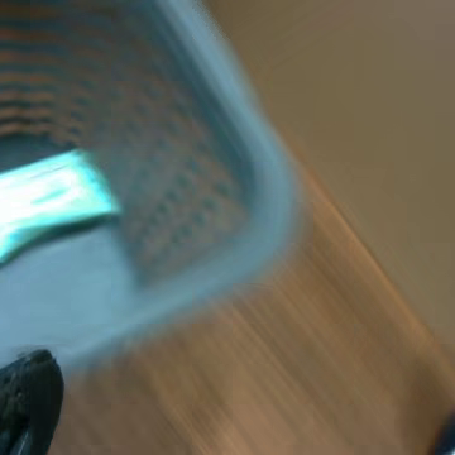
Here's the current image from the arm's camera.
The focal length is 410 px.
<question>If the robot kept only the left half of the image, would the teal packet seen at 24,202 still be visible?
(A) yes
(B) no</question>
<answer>A</answer>
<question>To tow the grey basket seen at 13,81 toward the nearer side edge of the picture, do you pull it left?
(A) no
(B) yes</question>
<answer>B</answer>
